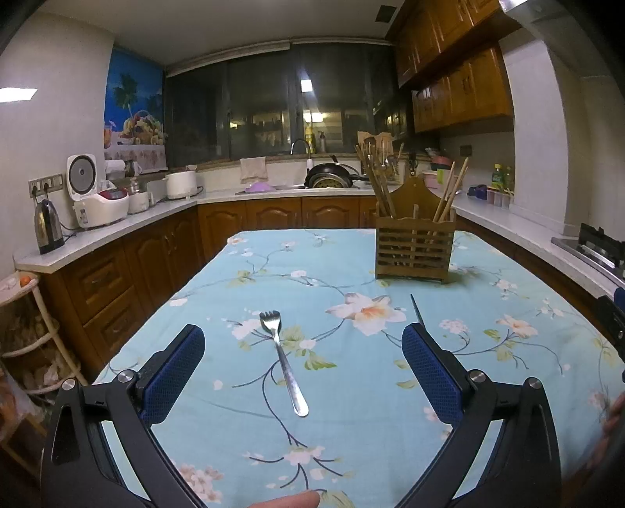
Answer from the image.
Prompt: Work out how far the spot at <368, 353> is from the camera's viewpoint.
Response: Somewhere near 25.3 cm.

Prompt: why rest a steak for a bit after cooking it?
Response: so it keeps its juices

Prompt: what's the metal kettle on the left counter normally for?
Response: It's used to boil water.

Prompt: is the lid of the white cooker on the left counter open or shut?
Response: The lid is open, standing up.

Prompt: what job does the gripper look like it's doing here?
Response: It seems to be about to handle the cutlery on the table, maybe to put it away in the wooden holder.

